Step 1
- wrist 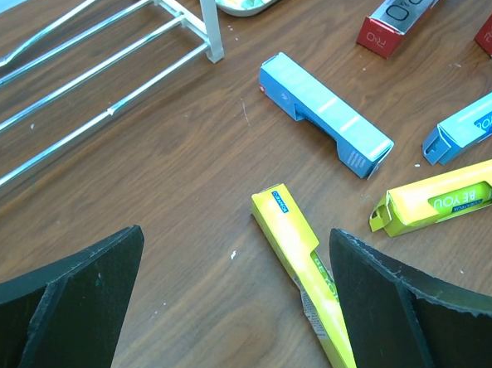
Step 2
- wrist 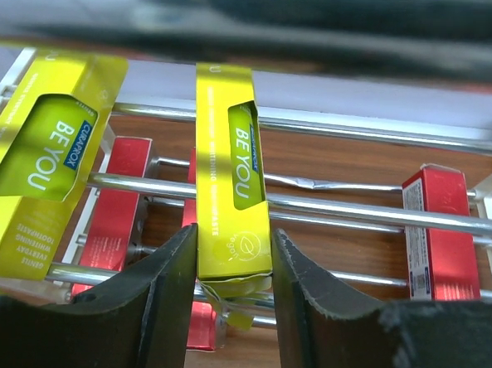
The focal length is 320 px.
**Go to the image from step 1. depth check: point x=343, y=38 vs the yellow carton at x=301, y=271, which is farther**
Point x=343, y=38

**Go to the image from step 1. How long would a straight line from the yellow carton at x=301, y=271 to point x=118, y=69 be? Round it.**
About 13 inches

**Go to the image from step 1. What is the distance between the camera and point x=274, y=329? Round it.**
About 11 inches

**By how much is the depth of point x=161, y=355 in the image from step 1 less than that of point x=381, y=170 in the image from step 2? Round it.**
6 inches

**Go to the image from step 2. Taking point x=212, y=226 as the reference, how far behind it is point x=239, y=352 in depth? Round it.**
About 7 inches

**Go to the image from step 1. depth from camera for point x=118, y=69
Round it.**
About 16 inches

